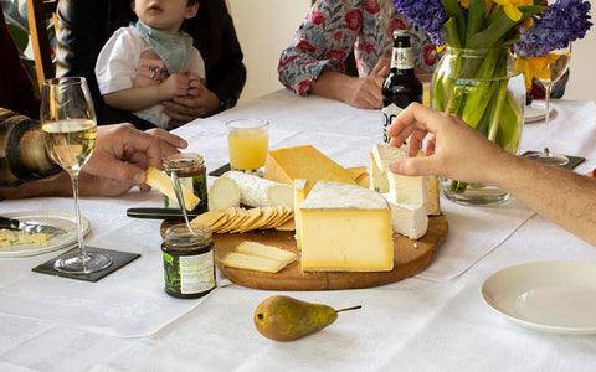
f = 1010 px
### What's the distance to the spot at pixel (492,55) from the camera position in metres? Answer in a sentence.
It's 1.35 m away.

### How distant is the pear @ (292,318) from the beer bottle @ (400,82) in metres? Answer in a sentence.
They're about 0.60 m apart.

### farther from camera: the glass vase @ (481,108) or the wine glass @ (72,154)? Tell me briefly.
Looks like the glass vase.

### How distant is the wine glass @ (72,154) from the glass vase @ (481,108) in metres? Tell me briefly.
Somewhere around 0.55 m.

